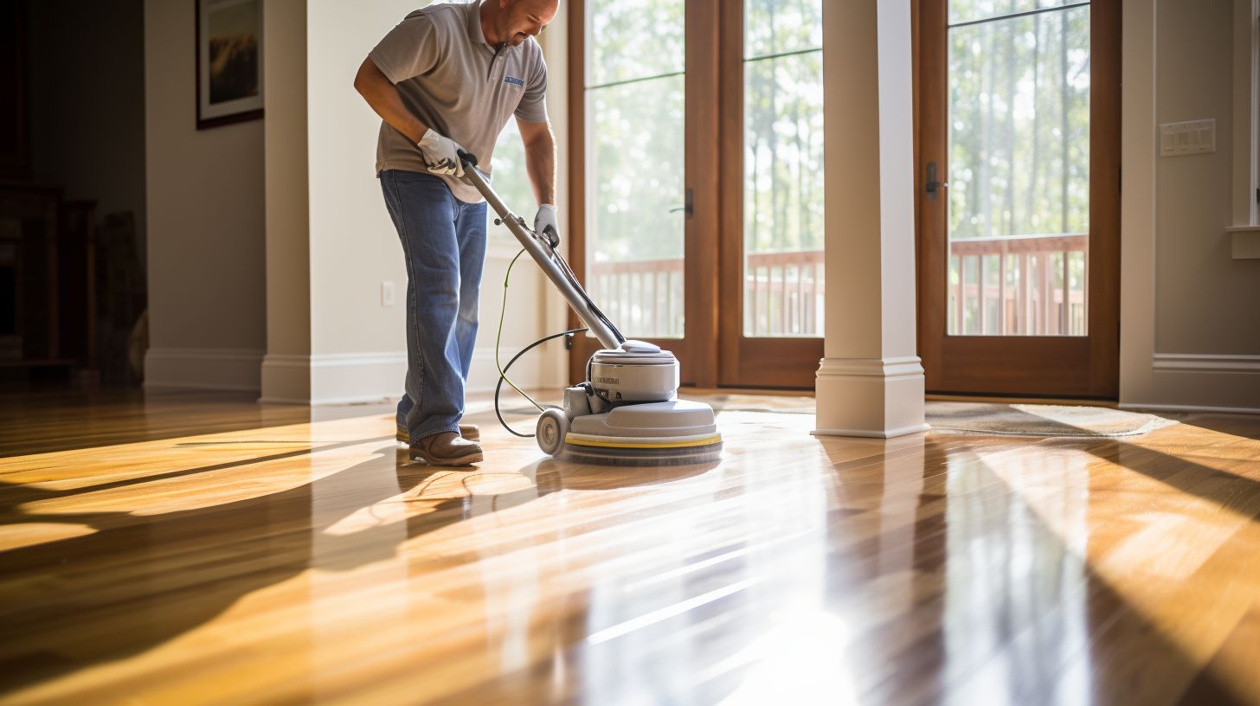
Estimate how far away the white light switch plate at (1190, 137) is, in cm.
372.5
